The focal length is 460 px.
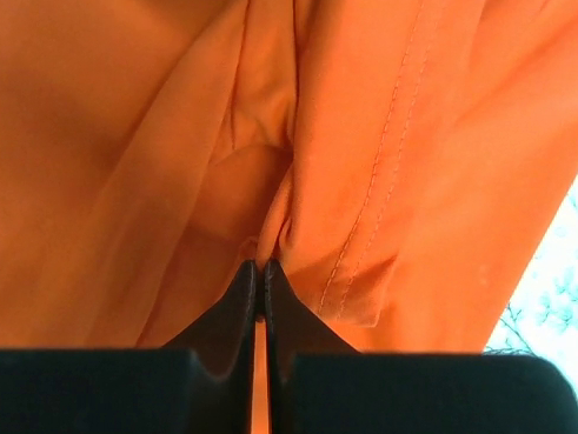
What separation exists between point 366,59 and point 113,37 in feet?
0.237

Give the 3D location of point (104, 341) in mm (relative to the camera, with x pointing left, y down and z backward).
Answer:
(56, 38, -137)

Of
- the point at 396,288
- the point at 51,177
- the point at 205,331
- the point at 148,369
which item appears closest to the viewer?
the point at 148,369

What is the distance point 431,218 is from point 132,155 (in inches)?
4.09

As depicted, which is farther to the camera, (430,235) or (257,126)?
(430,235)

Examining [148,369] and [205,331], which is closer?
[148,369]

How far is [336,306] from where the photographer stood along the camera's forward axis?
0.154 m

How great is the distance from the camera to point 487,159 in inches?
6.64

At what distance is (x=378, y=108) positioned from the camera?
0.142 metres

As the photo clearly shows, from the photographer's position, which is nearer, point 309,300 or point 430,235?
point 309,300

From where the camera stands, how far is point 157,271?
138 millimetres

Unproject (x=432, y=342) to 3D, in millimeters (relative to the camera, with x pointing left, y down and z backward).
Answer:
(-56, 49, -183)

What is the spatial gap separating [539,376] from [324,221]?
0.355 feet

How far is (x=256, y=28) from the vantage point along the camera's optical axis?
13.2 centimetres

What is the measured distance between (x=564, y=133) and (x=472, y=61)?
2.24 inches

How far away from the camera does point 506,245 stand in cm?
18.5

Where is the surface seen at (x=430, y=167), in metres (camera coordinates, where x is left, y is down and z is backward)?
(-0.046, -0.016, -0.152)

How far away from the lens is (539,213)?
186 millimetres

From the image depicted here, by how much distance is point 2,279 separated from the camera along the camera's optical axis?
0.126m

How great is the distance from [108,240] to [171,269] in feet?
0.070

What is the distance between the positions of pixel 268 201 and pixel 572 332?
167 mm

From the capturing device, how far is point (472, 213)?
17.6cm

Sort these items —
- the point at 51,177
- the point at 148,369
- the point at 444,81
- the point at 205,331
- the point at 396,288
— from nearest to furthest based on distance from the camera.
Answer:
1. the point at 148,369
2. the point at 205,331
3. the point at 51,177
4. the point at 444,81
5. the point at 396,288
